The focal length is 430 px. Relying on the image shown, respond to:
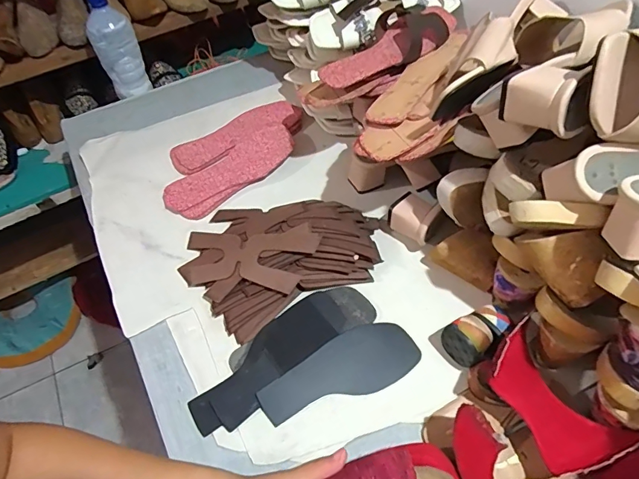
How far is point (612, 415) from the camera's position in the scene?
0.47 metres

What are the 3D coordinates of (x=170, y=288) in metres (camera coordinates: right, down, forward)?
(-0.221, 0.073, 0.630)

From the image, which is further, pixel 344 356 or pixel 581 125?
pixel 344 356

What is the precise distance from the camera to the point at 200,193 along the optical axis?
709 mm

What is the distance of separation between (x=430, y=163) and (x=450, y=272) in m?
0.17

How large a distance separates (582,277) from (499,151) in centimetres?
15.9

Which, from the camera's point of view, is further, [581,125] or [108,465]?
[581,125]

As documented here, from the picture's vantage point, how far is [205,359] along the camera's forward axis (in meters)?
0.57

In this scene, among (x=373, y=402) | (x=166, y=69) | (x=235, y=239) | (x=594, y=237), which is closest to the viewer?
(x=594, y=237)

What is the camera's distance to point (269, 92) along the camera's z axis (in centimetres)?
89.2

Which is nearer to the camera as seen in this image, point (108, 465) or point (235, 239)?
point (108, 465)

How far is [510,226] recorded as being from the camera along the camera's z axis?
504 mm

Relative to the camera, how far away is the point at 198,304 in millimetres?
609

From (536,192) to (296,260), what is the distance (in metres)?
0.30

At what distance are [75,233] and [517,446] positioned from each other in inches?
56.36

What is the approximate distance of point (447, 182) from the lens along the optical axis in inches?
21.28

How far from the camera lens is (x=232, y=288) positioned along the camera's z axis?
23.44 inches

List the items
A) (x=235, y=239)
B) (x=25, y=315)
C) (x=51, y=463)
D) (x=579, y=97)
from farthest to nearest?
(x=25, y=315) > (x=235, y=239) > (x=579, y=97) > (x=51, y=463)

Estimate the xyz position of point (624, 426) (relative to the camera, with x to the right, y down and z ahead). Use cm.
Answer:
(31.4, 19.2, 46.4)

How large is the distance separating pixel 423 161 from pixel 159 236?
1.408ft

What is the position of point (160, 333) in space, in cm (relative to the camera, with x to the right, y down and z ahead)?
(-22.0, 13.0, 58.8)

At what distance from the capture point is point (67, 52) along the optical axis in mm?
892

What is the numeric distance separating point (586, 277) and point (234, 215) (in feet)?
1.58
